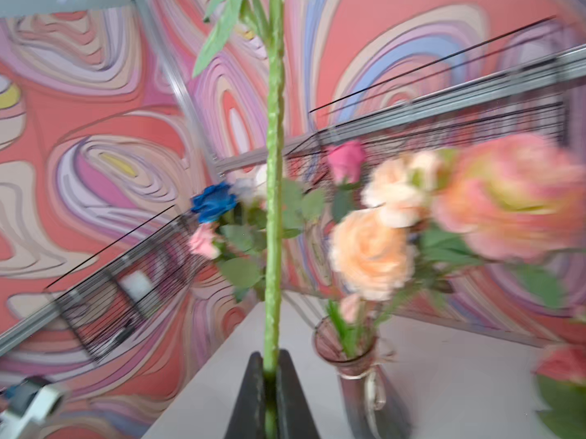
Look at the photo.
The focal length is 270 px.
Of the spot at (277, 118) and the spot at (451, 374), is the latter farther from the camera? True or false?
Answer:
True
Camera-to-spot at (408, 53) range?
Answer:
477 mm
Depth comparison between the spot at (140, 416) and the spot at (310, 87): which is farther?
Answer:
The spot at (140, 416)
